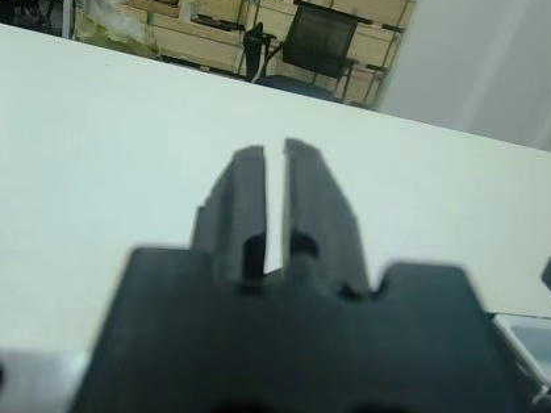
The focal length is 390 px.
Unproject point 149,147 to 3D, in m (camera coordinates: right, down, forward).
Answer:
(-0.114, -0.053, 0.347)

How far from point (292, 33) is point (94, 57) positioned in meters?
2.122

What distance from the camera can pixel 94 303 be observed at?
7.28 inches

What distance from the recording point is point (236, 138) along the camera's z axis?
1.374 ft

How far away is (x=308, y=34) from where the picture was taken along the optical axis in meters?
2.424

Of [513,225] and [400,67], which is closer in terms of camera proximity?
[513,225]

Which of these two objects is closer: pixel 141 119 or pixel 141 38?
pixel 141 119

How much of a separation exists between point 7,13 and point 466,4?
3.261 metres

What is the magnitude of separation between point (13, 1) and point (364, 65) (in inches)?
107.05

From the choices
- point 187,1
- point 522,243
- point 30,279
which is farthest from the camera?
point 187,1

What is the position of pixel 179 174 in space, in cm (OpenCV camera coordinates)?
(-7.9, -2.7, 31.7)

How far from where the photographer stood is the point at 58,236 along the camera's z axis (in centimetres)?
21.9

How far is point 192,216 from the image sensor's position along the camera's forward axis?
0.268 metres

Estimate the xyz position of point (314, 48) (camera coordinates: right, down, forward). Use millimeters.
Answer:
(255, -1027, 2455)

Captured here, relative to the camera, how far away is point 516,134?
7.764 feet

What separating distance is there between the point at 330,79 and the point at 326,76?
4.19 inches

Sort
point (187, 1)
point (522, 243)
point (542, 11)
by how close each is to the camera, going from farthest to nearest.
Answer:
point (187, 1), point (542, 11), point (522, 243)

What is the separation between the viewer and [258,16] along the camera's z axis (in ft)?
8.984

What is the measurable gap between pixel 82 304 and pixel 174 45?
2.793m

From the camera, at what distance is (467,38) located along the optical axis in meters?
2.248

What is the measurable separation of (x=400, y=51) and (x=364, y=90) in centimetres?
50.9

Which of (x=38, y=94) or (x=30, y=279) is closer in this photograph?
(x=30, y=279)

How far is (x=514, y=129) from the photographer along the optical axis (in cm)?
235.5
